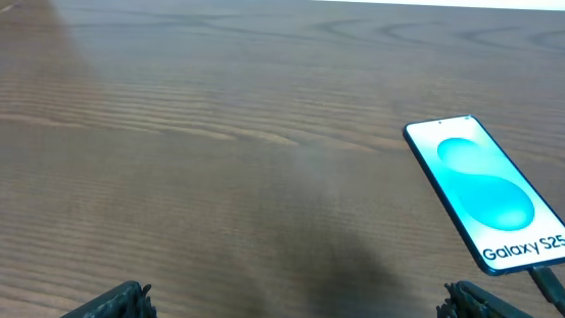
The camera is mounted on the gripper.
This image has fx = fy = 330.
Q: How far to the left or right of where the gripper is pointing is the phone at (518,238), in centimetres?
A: 16.3 cm right.
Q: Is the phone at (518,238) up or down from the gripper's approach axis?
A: Down.
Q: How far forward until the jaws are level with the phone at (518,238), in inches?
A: Approximately 4.9 in.
